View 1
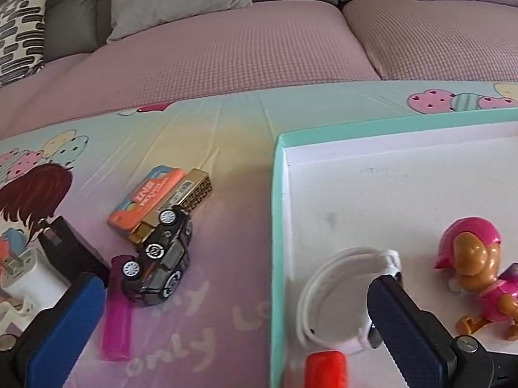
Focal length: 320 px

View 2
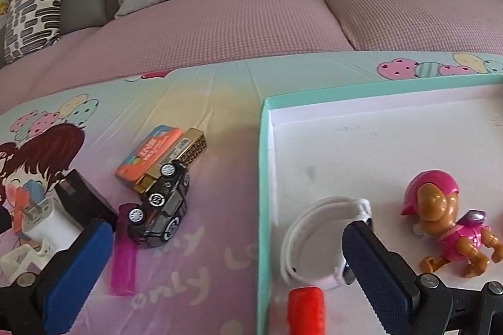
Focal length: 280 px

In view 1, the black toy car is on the left.
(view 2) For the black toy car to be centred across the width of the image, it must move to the right.
